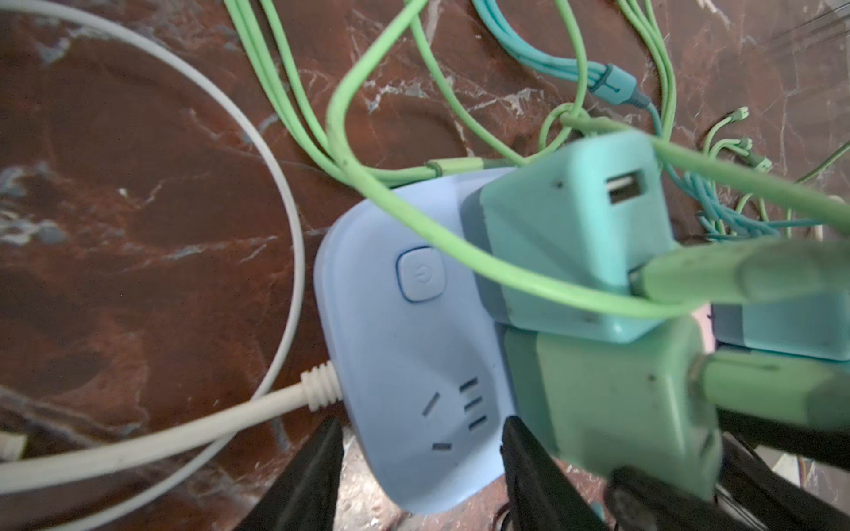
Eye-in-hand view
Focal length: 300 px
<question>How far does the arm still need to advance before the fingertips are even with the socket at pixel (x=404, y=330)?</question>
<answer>0.010 meters</answer>
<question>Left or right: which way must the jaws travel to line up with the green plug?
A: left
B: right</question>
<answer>B</answer>
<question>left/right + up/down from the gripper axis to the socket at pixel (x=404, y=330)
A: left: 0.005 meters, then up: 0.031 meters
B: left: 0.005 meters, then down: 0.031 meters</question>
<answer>A</answer>
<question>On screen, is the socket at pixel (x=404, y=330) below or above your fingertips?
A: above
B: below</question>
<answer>A</answer>
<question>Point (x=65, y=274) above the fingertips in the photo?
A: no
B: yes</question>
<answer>B</answer>
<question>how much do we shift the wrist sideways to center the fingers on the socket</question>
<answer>Left: 0.005 meters</answer>
